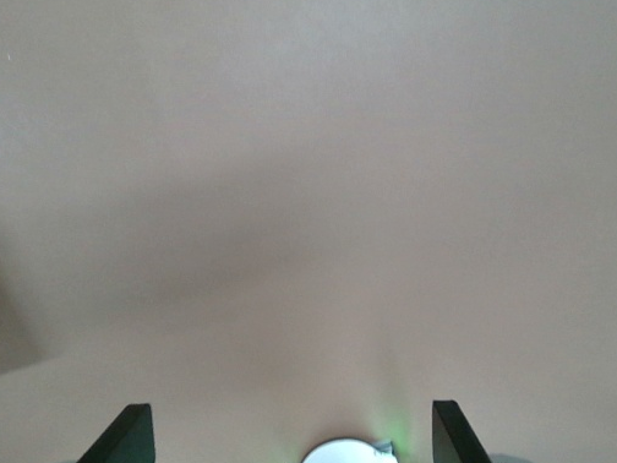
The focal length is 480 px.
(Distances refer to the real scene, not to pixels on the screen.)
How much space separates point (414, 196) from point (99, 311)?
476 mm

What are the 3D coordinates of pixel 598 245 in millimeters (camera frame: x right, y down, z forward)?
(437, 21, 695)

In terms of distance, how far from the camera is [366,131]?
630mm

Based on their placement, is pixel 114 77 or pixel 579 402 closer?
pixel 114 77

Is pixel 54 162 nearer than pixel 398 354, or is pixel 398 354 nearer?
pixel 54 162

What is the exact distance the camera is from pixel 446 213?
0.669 m

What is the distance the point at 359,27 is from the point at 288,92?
0.391 ft

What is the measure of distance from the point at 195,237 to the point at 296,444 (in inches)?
15.10

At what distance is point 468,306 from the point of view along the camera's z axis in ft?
2.341

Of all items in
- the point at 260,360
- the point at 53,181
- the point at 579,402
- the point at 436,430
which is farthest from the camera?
the point at 579,402

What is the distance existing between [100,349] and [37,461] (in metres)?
0.231

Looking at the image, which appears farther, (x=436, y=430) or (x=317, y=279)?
(x=317, y=279)

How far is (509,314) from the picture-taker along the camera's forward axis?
721mm

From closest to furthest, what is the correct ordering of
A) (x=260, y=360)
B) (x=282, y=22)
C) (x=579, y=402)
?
(x=282, y=22) → (x=260, y=360) → (x=579, y=402)

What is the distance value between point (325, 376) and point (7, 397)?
477 mm

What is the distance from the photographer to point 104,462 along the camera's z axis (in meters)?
0.117

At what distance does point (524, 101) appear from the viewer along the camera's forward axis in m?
0.628

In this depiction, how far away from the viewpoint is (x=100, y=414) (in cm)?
73.4

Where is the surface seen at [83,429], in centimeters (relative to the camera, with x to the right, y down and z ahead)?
(-34.9, 30.8, 74.0)

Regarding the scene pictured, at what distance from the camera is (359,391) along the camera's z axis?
2.451ft

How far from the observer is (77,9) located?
57.1 cm

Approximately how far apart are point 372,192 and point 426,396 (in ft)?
1.153

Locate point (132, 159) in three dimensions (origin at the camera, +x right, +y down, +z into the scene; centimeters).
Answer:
(-22.8, -9.3, 62.5)
